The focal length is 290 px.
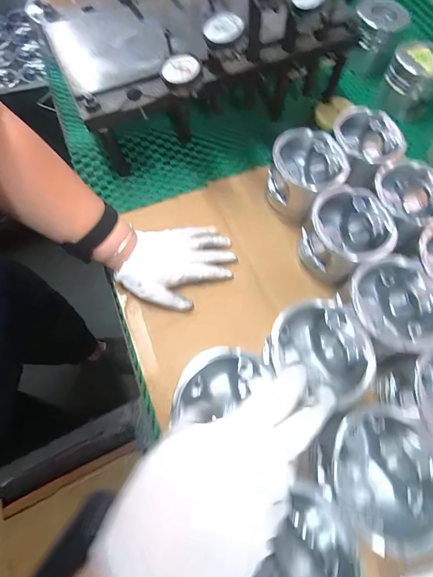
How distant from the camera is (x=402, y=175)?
42.5cm

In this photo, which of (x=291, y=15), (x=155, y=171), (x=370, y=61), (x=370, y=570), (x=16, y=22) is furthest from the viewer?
(x=16, y=22)

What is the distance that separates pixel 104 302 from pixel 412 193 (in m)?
1.053

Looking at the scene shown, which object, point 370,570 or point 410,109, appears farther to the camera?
point 410,109

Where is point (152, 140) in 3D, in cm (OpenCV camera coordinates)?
(-11.9, -28.4, 54.6)

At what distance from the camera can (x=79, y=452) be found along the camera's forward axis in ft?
3.066

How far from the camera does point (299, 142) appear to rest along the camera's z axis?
0.439 meters

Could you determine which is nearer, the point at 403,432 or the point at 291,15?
the point at 403,432

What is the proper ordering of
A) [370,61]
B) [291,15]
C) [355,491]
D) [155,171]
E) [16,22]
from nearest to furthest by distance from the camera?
[355,491]
[291,15]
[155,171]
[370,61]
[16,22]

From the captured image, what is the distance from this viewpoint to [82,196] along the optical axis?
36.0cm

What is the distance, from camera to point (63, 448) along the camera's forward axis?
483mm

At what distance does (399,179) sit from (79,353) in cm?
102.3

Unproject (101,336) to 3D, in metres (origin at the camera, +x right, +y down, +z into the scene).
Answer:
(-0.441, 0.174, 1.202)

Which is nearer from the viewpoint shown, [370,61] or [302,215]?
[302,215]

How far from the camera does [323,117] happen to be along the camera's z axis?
575mm

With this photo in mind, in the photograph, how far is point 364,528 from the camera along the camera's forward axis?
268 millimetres

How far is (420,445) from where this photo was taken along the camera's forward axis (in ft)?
0.939

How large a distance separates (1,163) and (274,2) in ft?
1.191

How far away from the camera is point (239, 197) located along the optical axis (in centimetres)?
51.1

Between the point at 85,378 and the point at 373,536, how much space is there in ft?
3.828

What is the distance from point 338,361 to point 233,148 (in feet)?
1.438

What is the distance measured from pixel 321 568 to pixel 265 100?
722 mm

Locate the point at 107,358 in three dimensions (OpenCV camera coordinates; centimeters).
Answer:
(-43.2, 27.2, 125.8)
